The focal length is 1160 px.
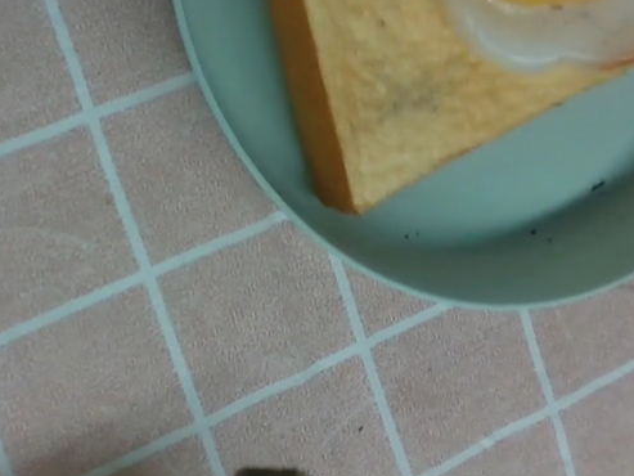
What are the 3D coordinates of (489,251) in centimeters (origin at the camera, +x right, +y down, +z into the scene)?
(4.4, 0.4, 31.0)

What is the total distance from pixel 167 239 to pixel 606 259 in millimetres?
116

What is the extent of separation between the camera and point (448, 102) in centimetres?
28.0

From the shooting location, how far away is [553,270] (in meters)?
0.309

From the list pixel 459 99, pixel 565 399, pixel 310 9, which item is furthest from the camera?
pixel 565 399

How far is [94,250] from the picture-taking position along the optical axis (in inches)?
10.39

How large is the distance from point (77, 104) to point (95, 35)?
0.054 ft

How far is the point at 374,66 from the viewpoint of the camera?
268 millimetres

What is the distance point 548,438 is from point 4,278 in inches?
6.26

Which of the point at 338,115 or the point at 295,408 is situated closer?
the point at 338,115

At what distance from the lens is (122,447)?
0.269 metres

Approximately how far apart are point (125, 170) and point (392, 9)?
70 millimetres

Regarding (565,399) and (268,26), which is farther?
(565,399)

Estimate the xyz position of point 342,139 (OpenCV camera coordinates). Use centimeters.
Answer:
(0.6, -2.2, 26.6)

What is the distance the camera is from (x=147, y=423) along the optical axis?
0.892ft

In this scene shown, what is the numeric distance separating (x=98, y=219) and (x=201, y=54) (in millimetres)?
45

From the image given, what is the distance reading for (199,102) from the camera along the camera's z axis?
0.274 metres

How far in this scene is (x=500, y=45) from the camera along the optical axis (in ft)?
0.912

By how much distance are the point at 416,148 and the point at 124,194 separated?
0.068 m

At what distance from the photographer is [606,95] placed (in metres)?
0.331

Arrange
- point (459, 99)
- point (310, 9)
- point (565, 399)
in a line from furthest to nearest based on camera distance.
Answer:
point (565, 399) > point (459, 99) > point (310, 9)

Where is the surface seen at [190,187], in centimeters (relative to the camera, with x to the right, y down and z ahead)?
(-3.0, -1.2, 27.5)

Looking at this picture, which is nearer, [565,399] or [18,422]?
[18,422]
